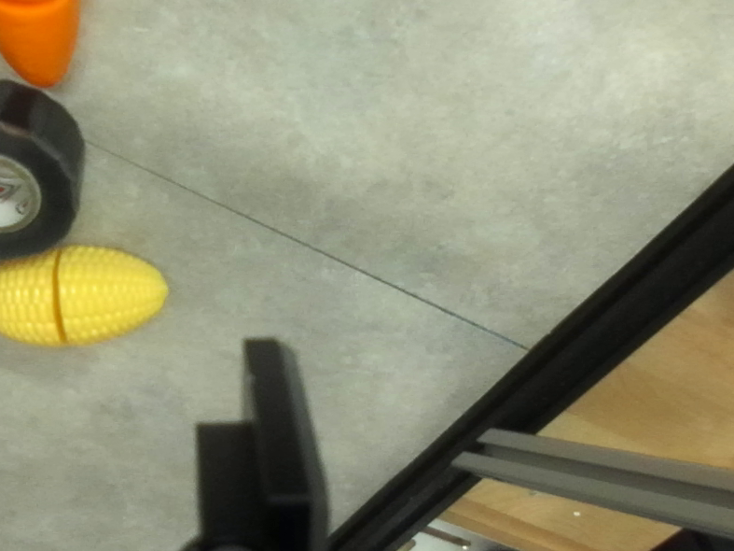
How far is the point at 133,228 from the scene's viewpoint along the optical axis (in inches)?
14.71

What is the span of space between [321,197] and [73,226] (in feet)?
0.30

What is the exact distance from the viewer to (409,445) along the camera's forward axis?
0.47 m

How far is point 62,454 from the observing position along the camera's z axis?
1.470 feet

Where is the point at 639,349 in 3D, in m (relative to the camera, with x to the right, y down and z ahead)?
(0.103, 0.030, 0.409)

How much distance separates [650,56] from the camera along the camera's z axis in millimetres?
352

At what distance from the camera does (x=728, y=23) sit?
13.70 inches

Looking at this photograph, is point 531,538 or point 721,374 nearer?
point 721,374

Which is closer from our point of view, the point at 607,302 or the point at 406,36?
the point at 406,36

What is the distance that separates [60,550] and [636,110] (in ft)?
1.12

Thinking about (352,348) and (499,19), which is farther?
(352,348)

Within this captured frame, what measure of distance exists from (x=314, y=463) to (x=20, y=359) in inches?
12.75

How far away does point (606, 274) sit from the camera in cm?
41.0

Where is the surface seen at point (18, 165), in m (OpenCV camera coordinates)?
(-0.112, -0.036, 0.316)

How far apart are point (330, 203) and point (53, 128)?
0.346 ft

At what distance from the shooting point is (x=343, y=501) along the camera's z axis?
488 millimetres

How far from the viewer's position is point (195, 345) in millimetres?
414

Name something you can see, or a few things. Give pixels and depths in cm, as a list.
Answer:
- toy corn [65,297]: 35.0 cm
